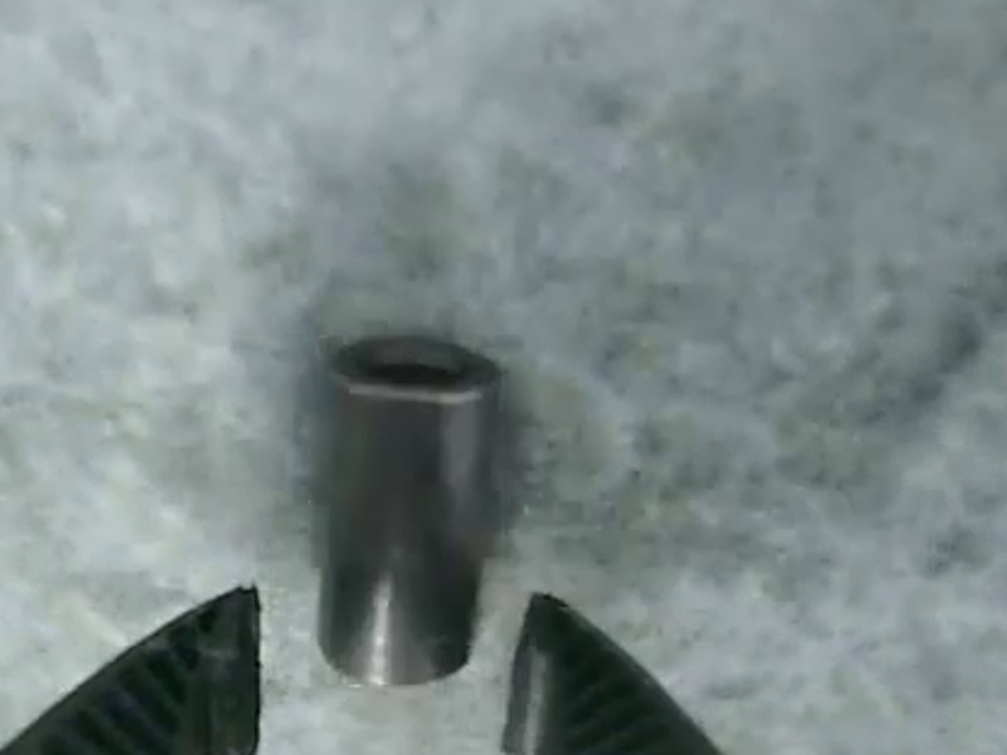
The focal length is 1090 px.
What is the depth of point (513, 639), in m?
0.13
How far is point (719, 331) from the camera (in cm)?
11.8
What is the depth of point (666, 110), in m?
0.11
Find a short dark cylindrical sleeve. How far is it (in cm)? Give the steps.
Position in the image: (413, 513)
Edges: (406, 684), (415, 339)
Span in the image = sqrt((415 - 406)^2 + (684 - 339)^2) = 345 px
Real span ≈ 3.7 cm
Distance = focal length * real span / span in the image = 1090 * 3.7 / 345 = 11.7 cm
